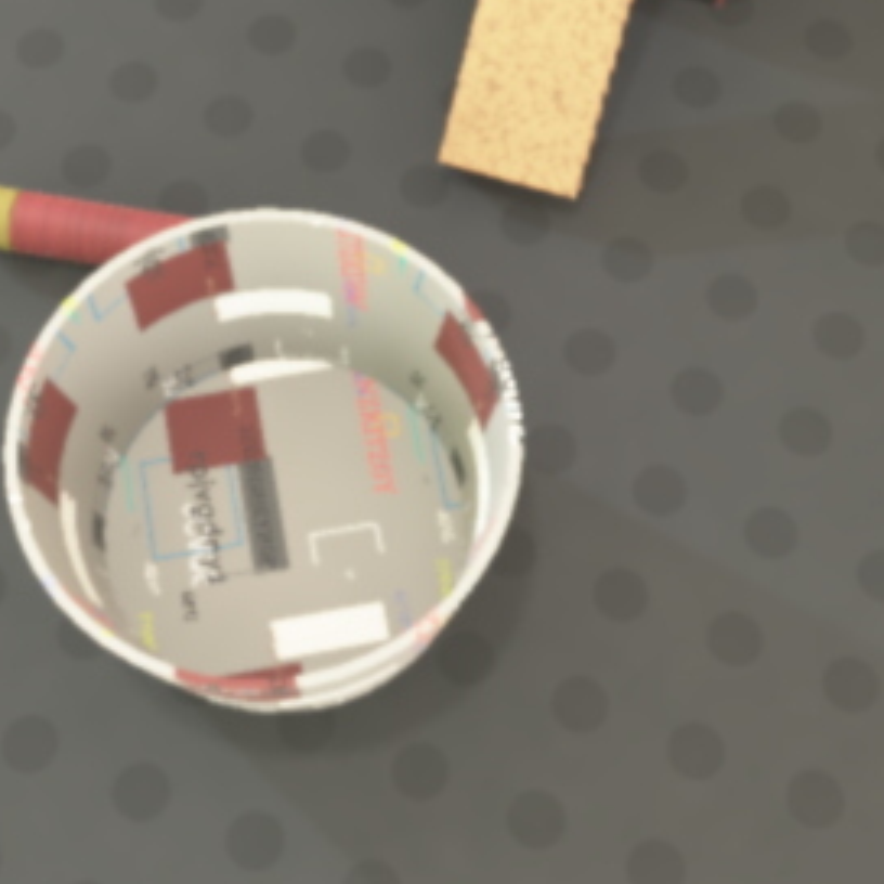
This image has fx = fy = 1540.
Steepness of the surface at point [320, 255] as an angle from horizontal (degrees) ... 83
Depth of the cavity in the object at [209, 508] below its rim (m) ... 0.068
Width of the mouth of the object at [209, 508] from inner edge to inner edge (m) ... 0.120
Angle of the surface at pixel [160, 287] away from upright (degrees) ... 7
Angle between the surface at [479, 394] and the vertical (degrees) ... 7
